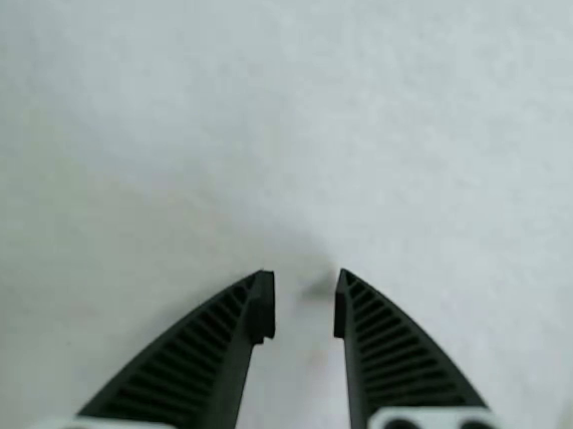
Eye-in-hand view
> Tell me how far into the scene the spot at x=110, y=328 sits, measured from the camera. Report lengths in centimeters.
13.7 cm
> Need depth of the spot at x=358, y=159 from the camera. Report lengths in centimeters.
12.9 cm
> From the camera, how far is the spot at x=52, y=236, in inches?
5.2 in
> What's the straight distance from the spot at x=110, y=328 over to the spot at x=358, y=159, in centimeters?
8.9 cm
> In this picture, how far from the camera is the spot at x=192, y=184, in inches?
5.1 in
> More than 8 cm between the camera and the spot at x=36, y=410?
yes
